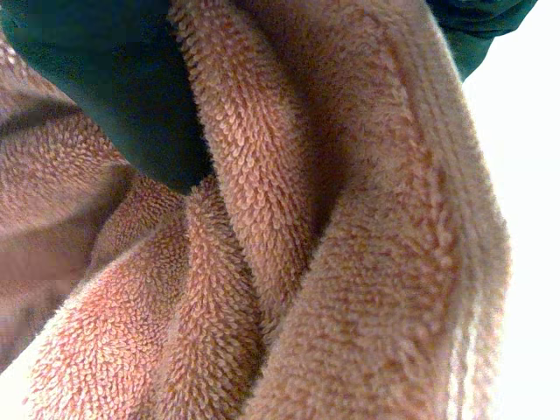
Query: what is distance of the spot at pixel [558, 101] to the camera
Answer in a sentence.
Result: Seen from the camera, the spot at pixel [558, 101] lies at a depth of 20.9 in.
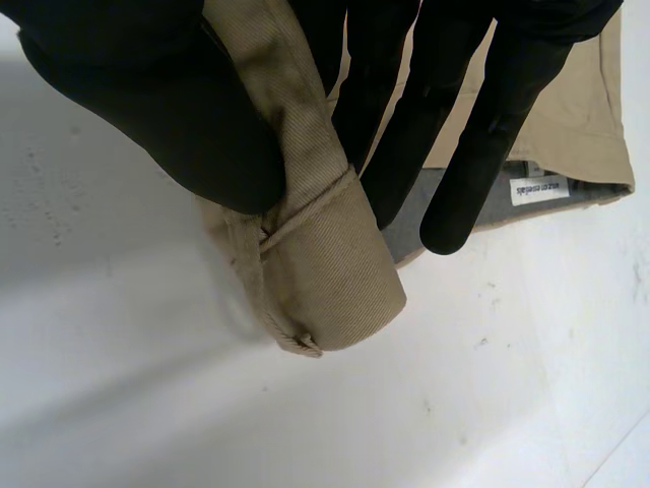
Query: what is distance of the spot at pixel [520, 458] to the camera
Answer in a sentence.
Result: Seen from the camera, the spot at pixel [520, 458] lies at a depth of 9.7 in.
